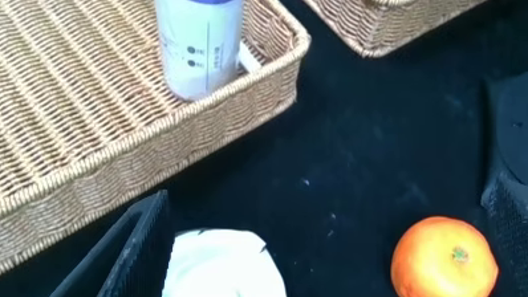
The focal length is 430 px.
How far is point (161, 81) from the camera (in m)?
0.385
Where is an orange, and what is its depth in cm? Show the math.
Position in the image: (445, 269)
Edges: (397, 245), (490, 291)
Span in pixels = √((490 − 397)² + (291 − 245)²) = 104 px
Real span ≈ 7.1 cm
Depth = focal length × real span / span in pixels = 430 × 7.1 / 104 = 29.4 cm
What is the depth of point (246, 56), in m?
0.395
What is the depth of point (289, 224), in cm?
34.5
